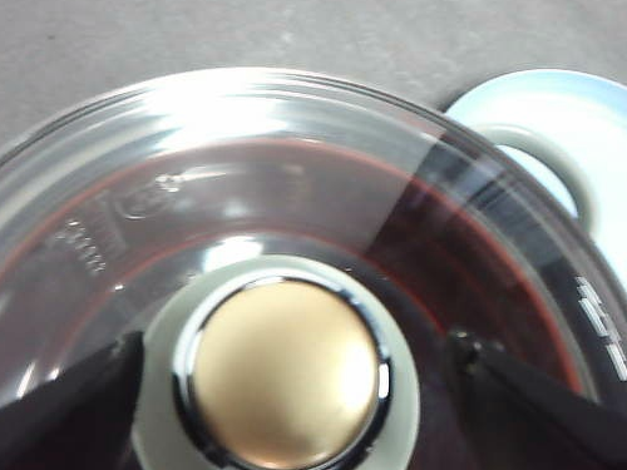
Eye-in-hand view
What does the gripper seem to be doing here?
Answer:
It seems to be reaching for the knob of a clear lid, perhaps to lift or place it.
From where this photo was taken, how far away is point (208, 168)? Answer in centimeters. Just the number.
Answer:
21.5
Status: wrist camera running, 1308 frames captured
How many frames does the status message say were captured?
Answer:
1308 frames
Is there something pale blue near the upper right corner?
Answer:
Yes, there is.
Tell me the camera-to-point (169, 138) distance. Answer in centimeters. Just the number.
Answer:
20.6
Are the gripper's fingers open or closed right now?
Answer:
The fingers look open, with one dark blurry tip on each side of the view.
